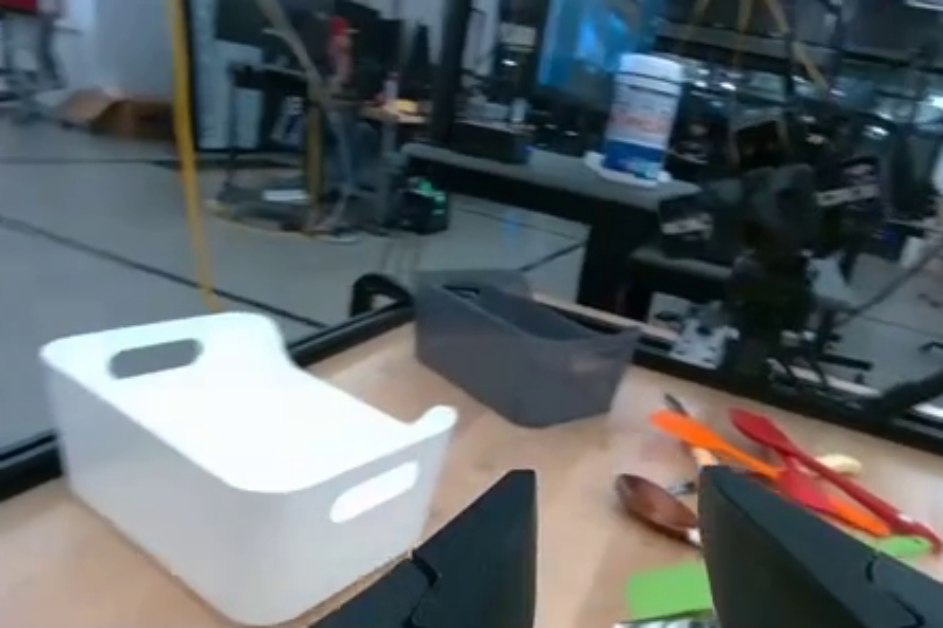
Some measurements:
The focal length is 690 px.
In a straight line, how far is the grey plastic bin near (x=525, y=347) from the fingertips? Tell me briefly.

Approximately 43.6 cm.

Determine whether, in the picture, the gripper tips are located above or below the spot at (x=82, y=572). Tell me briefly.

The gripper tips appear above the spot at (x=82, y=572) in the picture.

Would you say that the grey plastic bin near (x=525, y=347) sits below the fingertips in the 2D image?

No.

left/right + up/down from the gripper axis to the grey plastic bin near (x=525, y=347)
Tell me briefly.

Move 3.0 cm to the left and 11.3 cm down.

